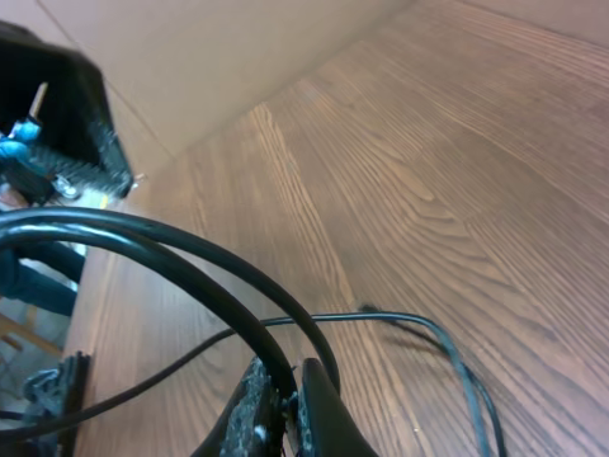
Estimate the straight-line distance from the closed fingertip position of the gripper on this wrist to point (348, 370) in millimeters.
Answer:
285

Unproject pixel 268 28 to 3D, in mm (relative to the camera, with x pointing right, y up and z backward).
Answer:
(-67, 366, -748)

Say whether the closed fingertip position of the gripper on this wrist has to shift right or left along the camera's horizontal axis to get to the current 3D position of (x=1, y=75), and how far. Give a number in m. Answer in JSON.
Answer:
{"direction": "left", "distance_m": 0.146}

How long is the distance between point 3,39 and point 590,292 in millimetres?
400

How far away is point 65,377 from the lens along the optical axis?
513mm

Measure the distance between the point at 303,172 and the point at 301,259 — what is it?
0.161m

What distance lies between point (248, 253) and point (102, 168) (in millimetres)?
325

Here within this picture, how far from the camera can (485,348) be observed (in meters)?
0.320

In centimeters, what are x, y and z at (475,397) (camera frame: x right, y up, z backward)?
(12.4, -12.4, -30.1)

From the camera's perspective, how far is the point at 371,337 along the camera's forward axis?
14.69 inches

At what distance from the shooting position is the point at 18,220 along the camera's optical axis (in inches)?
3.27

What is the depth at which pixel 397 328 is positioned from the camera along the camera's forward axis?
0.366m

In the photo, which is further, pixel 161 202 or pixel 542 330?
pixel 161 202

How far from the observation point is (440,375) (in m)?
0.323

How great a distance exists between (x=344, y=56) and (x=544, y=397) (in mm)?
662

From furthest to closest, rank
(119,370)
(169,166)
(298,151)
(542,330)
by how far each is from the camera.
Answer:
(169,166) > (298,151) > (119,370) > (542,330)

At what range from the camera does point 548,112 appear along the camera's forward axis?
445 mm

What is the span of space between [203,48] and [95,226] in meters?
0.749

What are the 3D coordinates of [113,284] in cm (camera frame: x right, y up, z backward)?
(-30.2, -8.9, -64.3)

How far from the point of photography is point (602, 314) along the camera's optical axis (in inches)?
11.72

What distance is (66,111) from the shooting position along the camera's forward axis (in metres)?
0.218

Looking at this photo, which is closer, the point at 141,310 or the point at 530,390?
the point at 530,390

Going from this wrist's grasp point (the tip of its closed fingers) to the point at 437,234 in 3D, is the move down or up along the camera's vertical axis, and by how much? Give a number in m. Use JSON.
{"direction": "up", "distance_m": 0.029}

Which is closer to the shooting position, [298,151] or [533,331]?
[533,331]

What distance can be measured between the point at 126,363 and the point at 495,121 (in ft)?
1.740

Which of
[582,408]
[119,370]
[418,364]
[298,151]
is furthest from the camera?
[298,151]

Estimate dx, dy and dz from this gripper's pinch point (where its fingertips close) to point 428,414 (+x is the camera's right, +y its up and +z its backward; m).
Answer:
(0.094, -0.105, -0.214)
